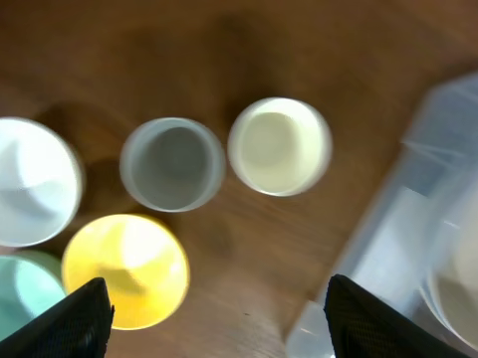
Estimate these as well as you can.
1. how far do I still have to push forward to be even with the pale green cup
[a] 9.0 cm
[b] 4.1 cm
[c] 19.7 cm
[d] 43.2 cm
c
2. Are my finger tips less than 12 cm off from the yellow bowl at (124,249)?
[a] No
[b] Yes
a
3. Which way is the pale green cup from the fingertips, left or right, and how far?
[a] 24.1 cm right
[b] 24.1 cm left
b
